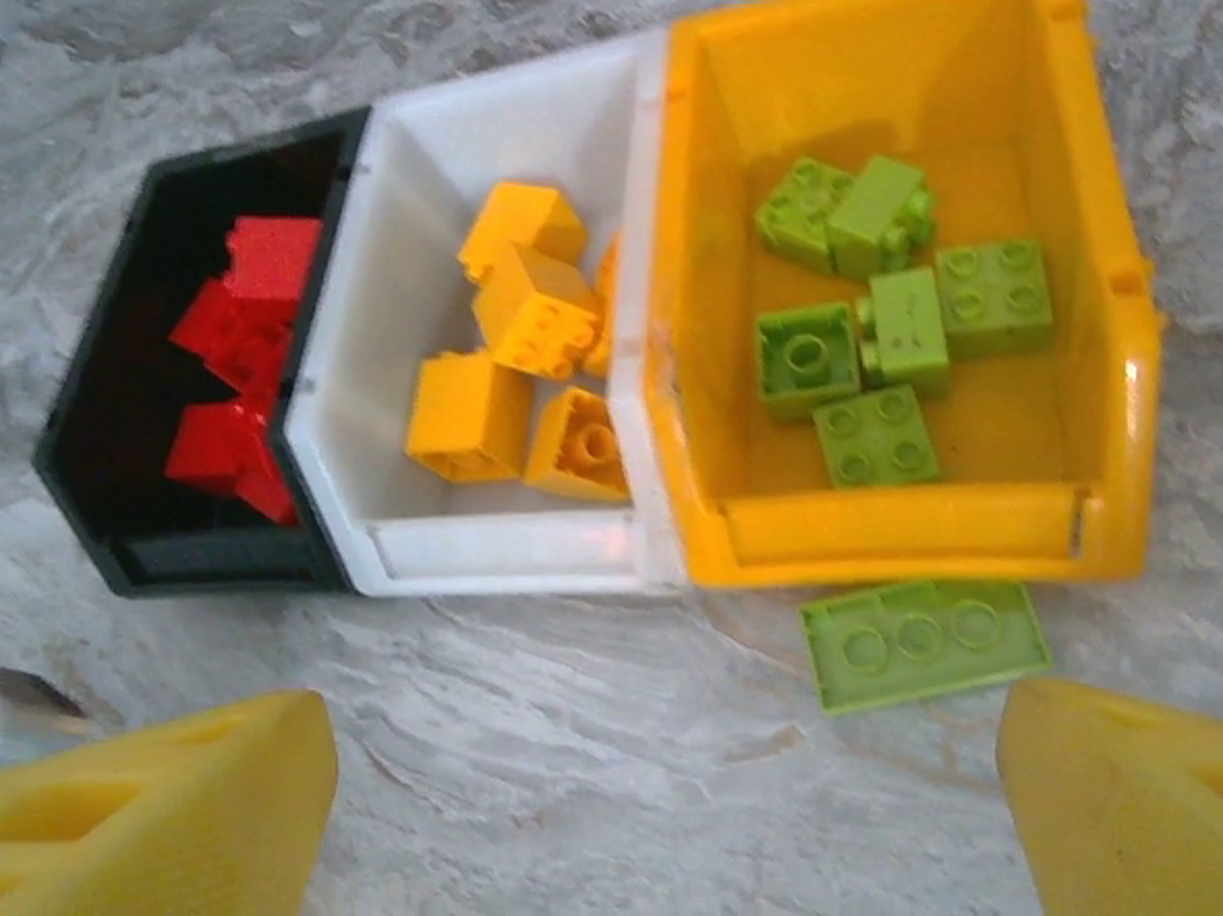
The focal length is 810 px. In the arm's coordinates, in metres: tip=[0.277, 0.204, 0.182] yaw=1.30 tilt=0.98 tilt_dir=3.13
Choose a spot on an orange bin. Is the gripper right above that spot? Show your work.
Orange bin: at (902, 527)
Spot straight below the gripper: (879, 792)
Offset right in the image: about 0.021 m
Offset up in the image: about 0.063 m
Image right, in the arm's axes = (cos(yaw), sin(yaw)) = (cos(1.30), sin(1.30)) = (0.267, 0.964)
Image up, in the arm's axes = (-sin(yaw), cos(yaw)) = (-0.964, 0.267)
Move = offset right * image right + offset up * image up = 0.021 * (0.267, 0.964) + 0.063 * (-0.964, 0.267) = (-0.055, 0.037) m
New position = tip + move = (0.277, 0.204) + (-0.055, 0.037) = (0.222, 0.241) m
Length of the move = sqrt((-0.055)^2 + 0.037^2) = 0.066 m
Lined up (within 0.02 m)? 0.066 >= 0.02, so no
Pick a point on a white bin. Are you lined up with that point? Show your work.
White bin: at (490, 554)
Spot straight below the gripper: (879, 792)
Offset right in the image: about -0.106 m
Offset up in the image: about 0.072 m
Image right, in the arm's axes = (cos(yaw), sin(yaw)) = (cos(1.30), sin(1.30)) = (0.267, 0.964)
Image up, in the arm's axes = (-sin(yaw), cos(yaw)) = (-0.964, 0.267)
Move = offset right * image right + offset up * image up = -0.106 * (0.267, 0.964) + 0.072 * (-0.964, 0.267) = (-0.098, -0.083) m
New position = tip + move = (0.277, 0.204) + (-0.098, -0.083) = (0.179, 0.121) m
Length of the move = sqrt((-0.098)^2 + (-0.083)^2) = 0.128 m
Lined up (within 0.02 m)? 0.128 >= 0.02, so no
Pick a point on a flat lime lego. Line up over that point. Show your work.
Flat lime lego: at (925, 643)
Spot straight below the gripper: (879, 792)
Offset right in the image: about 0.019 m
Offset up in the image: about 0.039 m
Image right, in the arm's axes = (cos(yaw), sin(yaw)) = (cos(1.30), sin(1.30)) = (0.267, 0.964)
Image up, in the arm's axes = (-sin(yaw), cos(yaw)) = (-0.964, 0.267)
Move = offset right * image right + offset up * image up = 0.019 * (0.267, 0.964) + 0.039 * (-0.964, 0.267) = (-0.033, 0.029) m
New position = tip + move = (0.277, 0.204) + (-0.033, 0.029) = (0.244, 0.233) m
Length of the move = sqrt((-0.033)^2 + 0.029^2) = 0.044 m
Lined up before the move (within 0.02 m)? 0.044 >= 0.02, so no
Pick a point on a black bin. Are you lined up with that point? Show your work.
Black bin: at (96, 483)
Spot straight below the gripper: (879, 792)
Offset right in the image: about -0.268 m
Offset up in the image: about 0.113 m
Image right, in the arm's axes = (cos(yaw), sin(yaw)) = (cos(1.30), sin(1.30)) = (0.267, 0.964)
Image up, in the arm's axes = (-sin(yaw), cos(yaw)) = (-0.964, 0.267)
Move = offset right * image right + offset up * image up = -0.268 * (0.267, 0.964) + 0.113 * (-0.964, 0.267) = (-0.180, -0.228) m
New position = tip + move = (0.277, 0.204) + (-0.180, -0.228) = (0.097, -0.024) m
Length of the move = sqrt((-0.180)^2 + (-0.228)^2) = 0.290 m
Lined up (within 0.02 m)? 0.290 >= 0.02, so no
